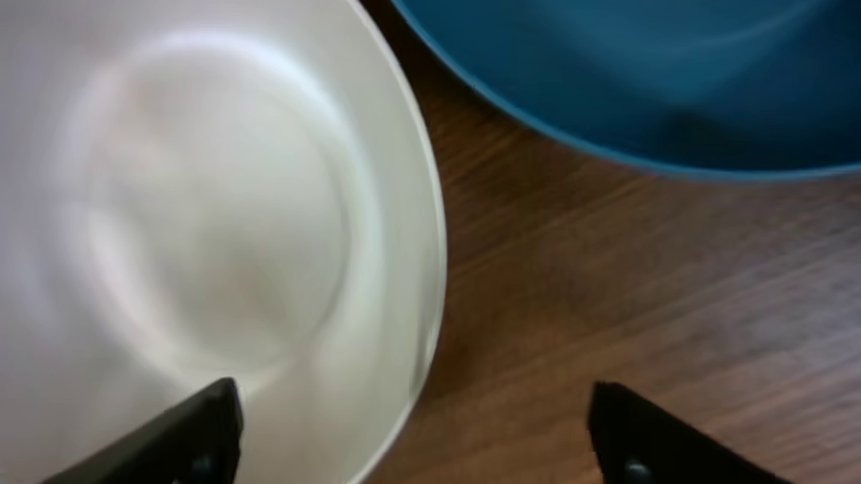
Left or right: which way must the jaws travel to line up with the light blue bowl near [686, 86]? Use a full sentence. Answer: To line up with the light blue bowl near [686, 86], the gripper must shift right.
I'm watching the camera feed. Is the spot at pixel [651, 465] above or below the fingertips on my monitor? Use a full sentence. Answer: The spot at pixel [651, 465] appears below the fingertips in the image.
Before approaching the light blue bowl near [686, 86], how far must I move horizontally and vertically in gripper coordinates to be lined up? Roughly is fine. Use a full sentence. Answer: In the gripper's own frame, pointing the fingers straight at the light blue bowl near [686, 86] calls for a shift of 8 cm to the right and 6 cm up.
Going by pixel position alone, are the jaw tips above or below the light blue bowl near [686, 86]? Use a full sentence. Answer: The jaw tips appear below the light blue bowl near [686, 86] in the image.
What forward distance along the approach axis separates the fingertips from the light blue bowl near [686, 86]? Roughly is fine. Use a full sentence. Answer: The approach-axis offset between the TCP and the light blue bowl near [686, 86] is 8 cm.
